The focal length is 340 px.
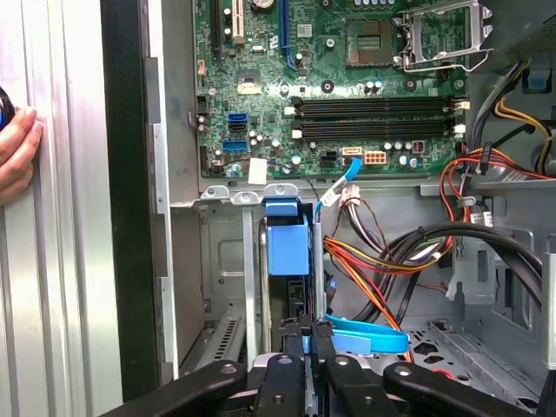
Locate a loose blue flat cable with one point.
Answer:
[369, 335]

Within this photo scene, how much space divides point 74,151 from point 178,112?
0.469ft

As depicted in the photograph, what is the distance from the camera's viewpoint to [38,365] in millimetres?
345

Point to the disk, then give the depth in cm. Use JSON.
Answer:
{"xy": [287, 246], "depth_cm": 18.0}

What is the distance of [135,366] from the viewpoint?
0.17m

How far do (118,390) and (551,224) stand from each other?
0.40 m

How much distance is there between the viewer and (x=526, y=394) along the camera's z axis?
0.22 meters

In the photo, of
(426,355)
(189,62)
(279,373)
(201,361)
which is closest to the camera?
(279,373)

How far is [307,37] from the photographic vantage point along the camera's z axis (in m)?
0.31

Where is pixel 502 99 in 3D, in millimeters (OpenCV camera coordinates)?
(191, -96, 289)

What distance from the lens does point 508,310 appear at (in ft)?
1.05

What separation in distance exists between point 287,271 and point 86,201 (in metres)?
0.26

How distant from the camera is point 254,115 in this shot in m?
0.31

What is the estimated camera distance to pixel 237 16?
29.9cm

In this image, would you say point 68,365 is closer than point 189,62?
No

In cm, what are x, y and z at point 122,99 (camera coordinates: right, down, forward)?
(-7.4, -5.4, 16.1)

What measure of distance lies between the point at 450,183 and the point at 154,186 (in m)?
0.25

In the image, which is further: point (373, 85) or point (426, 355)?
point (373, 85)

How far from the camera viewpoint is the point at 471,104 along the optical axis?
12.55 inches
